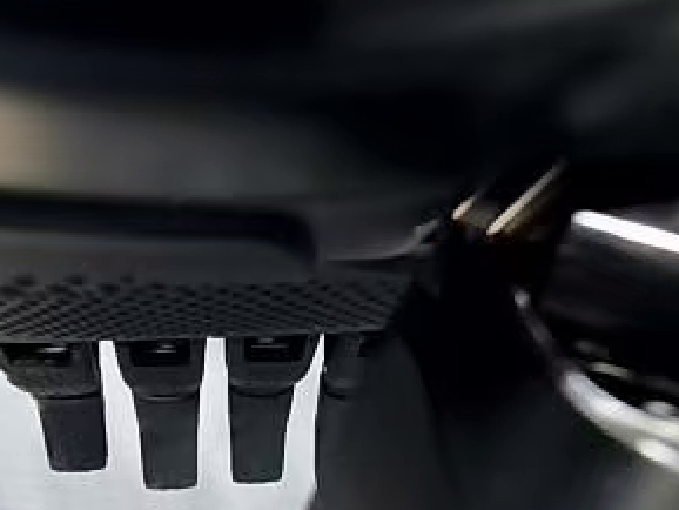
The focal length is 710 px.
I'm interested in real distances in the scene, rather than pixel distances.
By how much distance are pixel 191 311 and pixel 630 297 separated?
1.88 inches

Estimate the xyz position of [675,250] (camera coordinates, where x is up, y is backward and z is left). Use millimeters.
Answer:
(0, -67, -28)

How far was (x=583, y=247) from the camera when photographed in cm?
6.7

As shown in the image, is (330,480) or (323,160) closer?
(323,160)

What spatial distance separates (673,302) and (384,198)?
28 millimetres

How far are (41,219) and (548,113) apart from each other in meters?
0.043

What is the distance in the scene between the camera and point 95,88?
0.054m

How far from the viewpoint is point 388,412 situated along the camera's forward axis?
3.15 inches

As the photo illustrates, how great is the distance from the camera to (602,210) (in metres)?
0.066

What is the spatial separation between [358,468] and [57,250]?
0.140 feet

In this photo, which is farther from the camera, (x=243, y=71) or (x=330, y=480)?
(x=330, y=480)

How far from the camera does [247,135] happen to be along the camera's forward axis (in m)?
0.058

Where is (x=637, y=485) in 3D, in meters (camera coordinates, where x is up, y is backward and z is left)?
(-0.019, -0.062, -0.025)

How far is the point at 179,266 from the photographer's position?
7.3cm

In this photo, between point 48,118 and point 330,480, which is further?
point 330,480

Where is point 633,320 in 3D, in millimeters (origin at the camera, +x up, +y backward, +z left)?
(-7, -70, -26)

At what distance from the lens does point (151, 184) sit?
0.202ft

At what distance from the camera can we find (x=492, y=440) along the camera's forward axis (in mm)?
68

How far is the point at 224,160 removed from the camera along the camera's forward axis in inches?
2.36

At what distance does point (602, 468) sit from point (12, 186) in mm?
56

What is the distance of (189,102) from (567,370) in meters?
0.039
